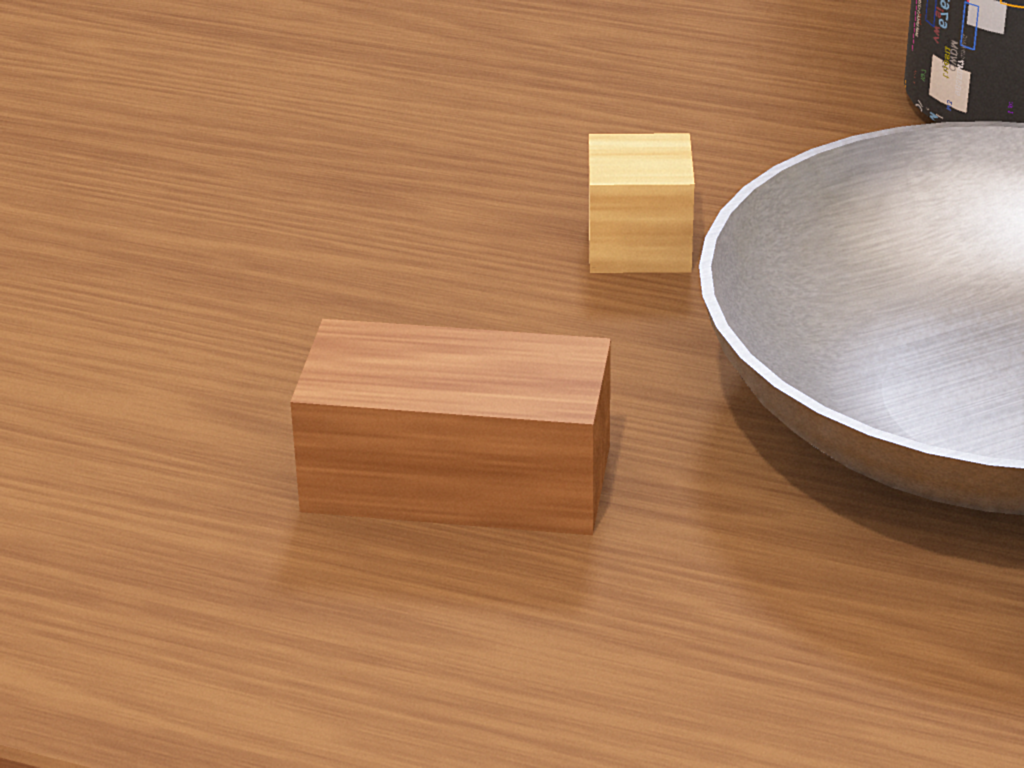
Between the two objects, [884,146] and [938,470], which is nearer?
[938,470]

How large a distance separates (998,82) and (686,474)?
0.200 m

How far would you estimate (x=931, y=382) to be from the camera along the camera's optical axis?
65.9 cm

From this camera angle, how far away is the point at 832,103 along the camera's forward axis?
801mm

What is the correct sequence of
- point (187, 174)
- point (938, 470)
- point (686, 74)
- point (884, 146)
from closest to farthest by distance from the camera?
point (938, 470)
point (884, 146)
point (187, 174)
point (686, 74)

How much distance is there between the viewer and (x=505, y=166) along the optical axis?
0.770 meters

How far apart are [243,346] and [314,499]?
0.083 metres

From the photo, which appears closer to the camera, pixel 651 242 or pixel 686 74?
pixel 651 242

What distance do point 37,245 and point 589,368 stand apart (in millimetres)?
209

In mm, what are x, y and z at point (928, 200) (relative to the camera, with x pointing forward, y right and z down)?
(702, 122, -54)

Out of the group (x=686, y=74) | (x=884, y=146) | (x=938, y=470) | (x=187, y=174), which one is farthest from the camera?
(x=686, y=74)

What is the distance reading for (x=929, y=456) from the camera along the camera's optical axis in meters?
0.569

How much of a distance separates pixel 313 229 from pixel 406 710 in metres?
0.221

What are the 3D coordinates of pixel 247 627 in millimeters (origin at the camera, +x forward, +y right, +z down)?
(586, -65, 60)

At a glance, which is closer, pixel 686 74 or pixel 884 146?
pixel 884 146

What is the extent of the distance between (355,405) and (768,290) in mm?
134

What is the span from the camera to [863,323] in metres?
0.681

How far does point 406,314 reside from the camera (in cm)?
69.9

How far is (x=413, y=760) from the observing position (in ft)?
1.793

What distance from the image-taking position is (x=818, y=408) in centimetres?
58.4

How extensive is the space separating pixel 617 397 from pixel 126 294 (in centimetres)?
15.5

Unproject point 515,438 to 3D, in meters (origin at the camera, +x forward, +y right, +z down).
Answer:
(0.599, 0.001, 0.014)

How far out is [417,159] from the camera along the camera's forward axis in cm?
77.4
